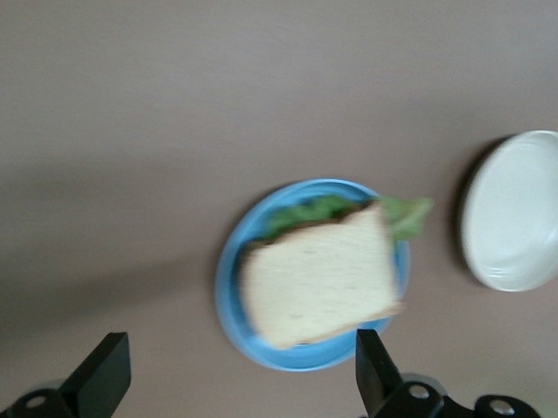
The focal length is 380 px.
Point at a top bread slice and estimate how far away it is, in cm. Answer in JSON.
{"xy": [322, 280], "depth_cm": 35.5}
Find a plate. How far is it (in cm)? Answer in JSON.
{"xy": [521, 212], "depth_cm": 48.3}
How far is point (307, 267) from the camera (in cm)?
34.9
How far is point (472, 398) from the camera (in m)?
0.52
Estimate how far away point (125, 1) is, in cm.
30.3
